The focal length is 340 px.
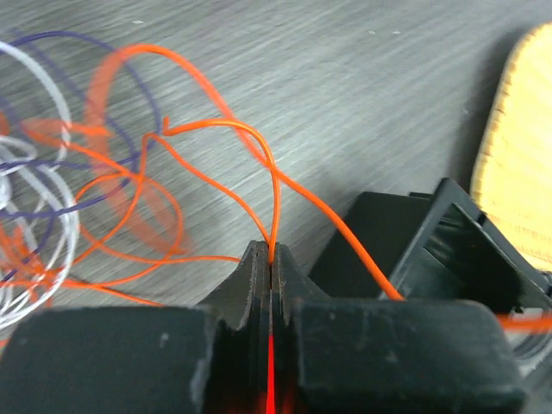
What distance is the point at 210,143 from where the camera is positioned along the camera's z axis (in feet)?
0.665

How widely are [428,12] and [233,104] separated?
169mm

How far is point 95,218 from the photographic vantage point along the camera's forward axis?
7.26 inches

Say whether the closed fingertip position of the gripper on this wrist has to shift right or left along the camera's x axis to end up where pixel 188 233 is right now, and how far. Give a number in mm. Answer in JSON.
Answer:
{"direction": "left", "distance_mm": 50}

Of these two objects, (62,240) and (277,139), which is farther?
(277,139)

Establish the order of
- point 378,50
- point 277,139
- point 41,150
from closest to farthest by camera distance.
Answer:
point 41,150 → point 277,139 → point 378,50

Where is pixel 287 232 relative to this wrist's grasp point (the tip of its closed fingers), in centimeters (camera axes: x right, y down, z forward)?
(1.1, -0.2, 8.0)

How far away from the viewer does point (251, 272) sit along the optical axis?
105 mm

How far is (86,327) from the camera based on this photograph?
33mm

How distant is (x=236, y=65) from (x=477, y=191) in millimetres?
204

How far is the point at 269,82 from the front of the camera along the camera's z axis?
212 mm

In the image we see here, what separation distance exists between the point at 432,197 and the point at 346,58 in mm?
117

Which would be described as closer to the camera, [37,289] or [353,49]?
[37,289]

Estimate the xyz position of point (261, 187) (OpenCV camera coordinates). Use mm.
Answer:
(-10, -14, 218)

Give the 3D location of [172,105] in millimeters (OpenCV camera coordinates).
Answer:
(-59, -59, 192)

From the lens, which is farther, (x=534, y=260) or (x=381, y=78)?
(x=534, y=260)

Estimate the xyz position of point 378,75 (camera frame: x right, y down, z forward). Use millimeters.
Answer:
(72, -95, 241)

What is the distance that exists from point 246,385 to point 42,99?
177 mm

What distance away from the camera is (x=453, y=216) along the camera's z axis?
0.627 ft

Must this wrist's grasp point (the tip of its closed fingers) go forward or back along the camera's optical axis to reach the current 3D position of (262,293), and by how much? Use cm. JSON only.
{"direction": "back", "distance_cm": 5.6}

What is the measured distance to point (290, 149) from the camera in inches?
8.77

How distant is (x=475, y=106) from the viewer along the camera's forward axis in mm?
281

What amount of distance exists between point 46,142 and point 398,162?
228 millimetres

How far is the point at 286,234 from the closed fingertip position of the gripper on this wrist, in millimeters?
81

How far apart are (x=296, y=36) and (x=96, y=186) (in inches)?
5.93

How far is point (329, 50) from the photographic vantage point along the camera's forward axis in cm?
22.4

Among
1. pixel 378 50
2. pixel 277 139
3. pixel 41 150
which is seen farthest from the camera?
pixel 378 50
